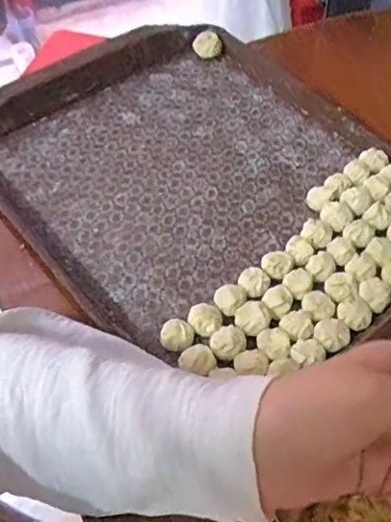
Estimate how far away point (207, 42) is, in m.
0.563
